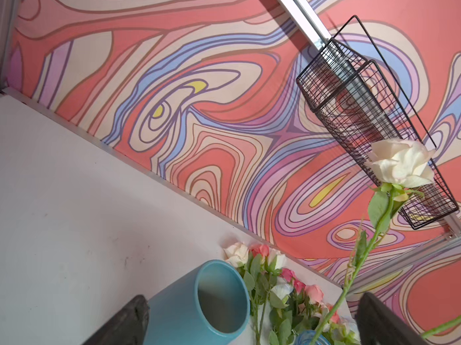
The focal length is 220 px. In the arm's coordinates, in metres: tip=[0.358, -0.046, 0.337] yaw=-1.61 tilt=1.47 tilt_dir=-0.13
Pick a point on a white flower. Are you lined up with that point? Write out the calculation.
White flower: pixel (399, 157)
Going straight down, the gripper lands: below the image
Error right in the image: about 0.145 m
Error up in the image: about 0.174 m
Image right, in the arm's axes = (cos(yaw), sin(yaw)) = (cos(-1.61), sin(-1.61)) = (-0.039, -0.999)
Image up, in the arm's axes = (-sin(yaw), cos(yaw)) = (0.999, -0.039)
Move = error right * image right + error up * image up = 0.145 * (-0.039, -0.999) + 0.174 * (0.999, -0.039) = (0.168, -0.152) m
New position = tip + move = (0.358, -0.046) + (0.168, -0.152) = (0.526, -0.198) m
Distance to move = sqrt(0.168^2 + (-0.152)^2) = 0.227 m
Lined up (within 0.02 m)? 0.227 >= 0.02, so no
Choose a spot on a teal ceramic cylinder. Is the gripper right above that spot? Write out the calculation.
Teal ceramic cylinder: pixel (199, 311)
Going straight down, the gripper lands: below the image
Error right in the image: about 0.039 m
Error up in the image: about 0.052 m
Image right, in the arm's axes = (cos(yaw), sin(yaw)) = (cos(-1.61), sin(-1.61)) = (-0.039, -0.999)
Image up, in the arm's axes = (-sin(yaw), cos(yaw)) = (0.999, -0.039)
Move = error right * image right + error up * image up = 0.039 * (-0.039, -0.999) + 0.052 * (0.999, -0.039) = (0.050, -0.041) m
New position = tip + move = (0.358, -0.046) + (0.050, -0.041) = (0.408, -0.087) m
Distance to move = sqrt(0.050^2 + (-0.041)^2) = 0.065 m
Lined up (within 0.02 m)? 0.065 >= 0.02, so no
